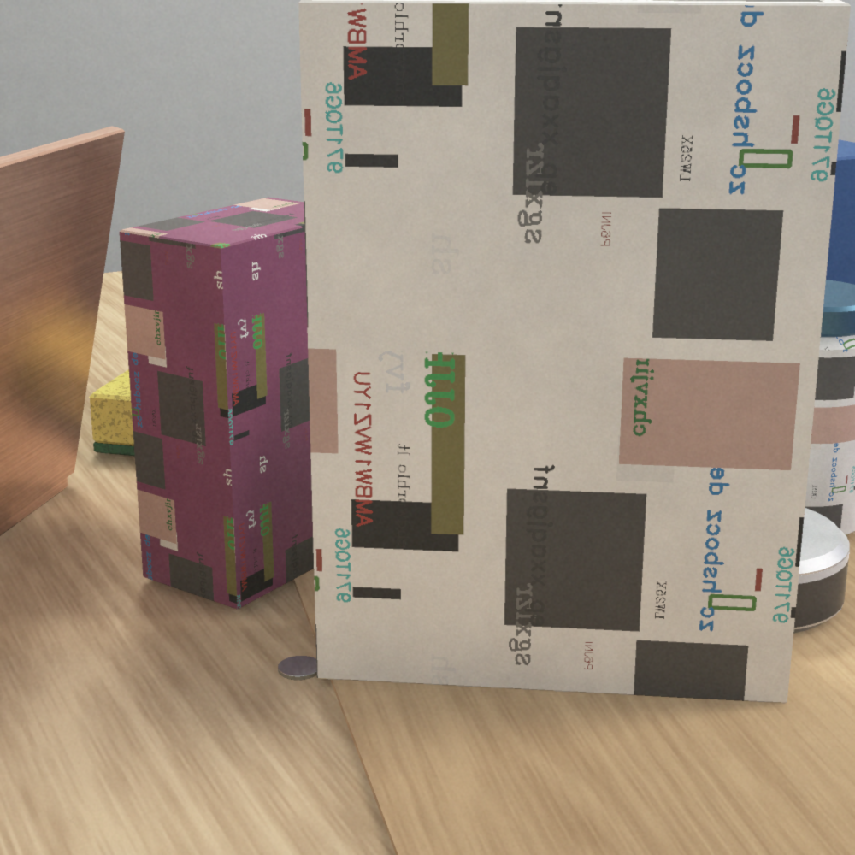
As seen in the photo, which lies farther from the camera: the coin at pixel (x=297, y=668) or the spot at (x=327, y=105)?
the coin at pixel (x=297, y=668)
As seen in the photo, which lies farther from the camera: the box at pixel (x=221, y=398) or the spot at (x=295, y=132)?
the spot at (x=295, y=132)
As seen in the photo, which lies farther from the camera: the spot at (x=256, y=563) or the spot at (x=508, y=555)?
the spot at (x=256, y=563)
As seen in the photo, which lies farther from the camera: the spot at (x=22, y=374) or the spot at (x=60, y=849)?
the spot at (x=22, y=374)
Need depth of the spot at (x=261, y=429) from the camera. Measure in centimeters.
66.3 cm
